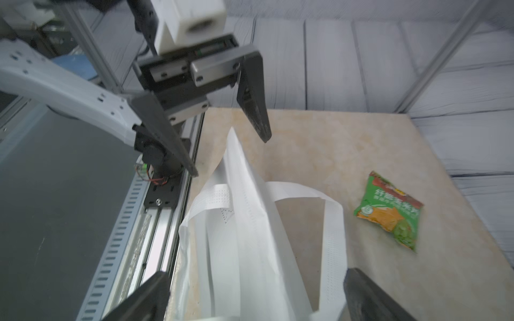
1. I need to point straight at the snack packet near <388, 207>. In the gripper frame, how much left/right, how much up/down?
The gripper should go 284 mm to the right and 150 mm down.
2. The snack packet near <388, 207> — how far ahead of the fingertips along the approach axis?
Approximately 252 mm.
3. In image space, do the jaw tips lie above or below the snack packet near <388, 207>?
The jaw tips appear below the snack packet near <388, 207> in the image.
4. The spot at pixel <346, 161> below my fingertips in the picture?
No.
